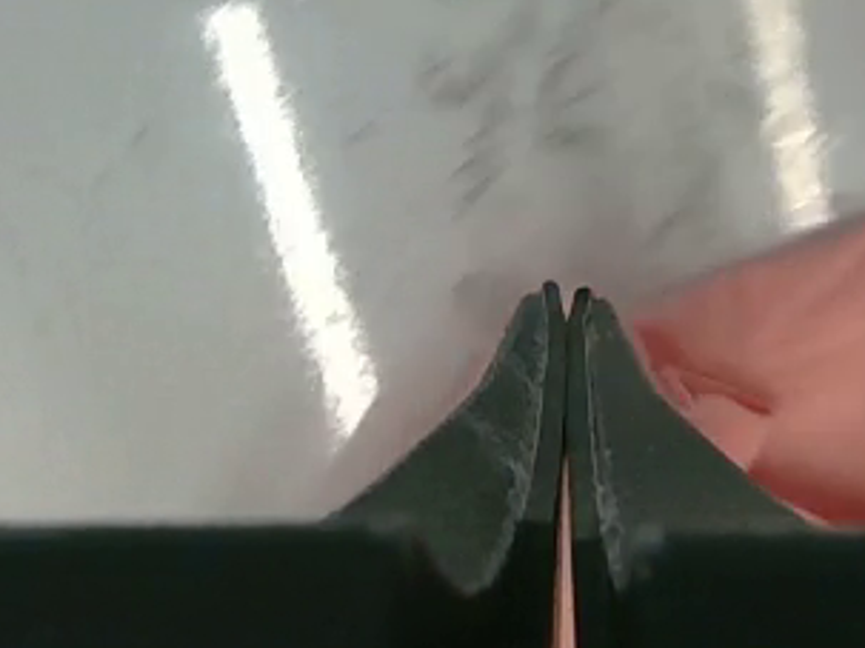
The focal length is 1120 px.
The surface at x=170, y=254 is 0.000 m above the work surface.
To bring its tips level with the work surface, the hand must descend 0.051 m.
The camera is 0.189 m above the work surface.
